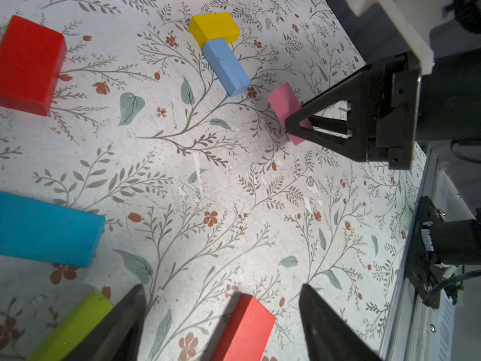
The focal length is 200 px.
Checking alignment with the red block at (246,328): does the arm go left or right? right
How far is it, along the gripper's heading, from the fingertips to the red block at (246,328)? 1.0 inches
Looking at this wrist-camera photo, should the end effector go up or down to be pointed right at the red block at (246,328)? down
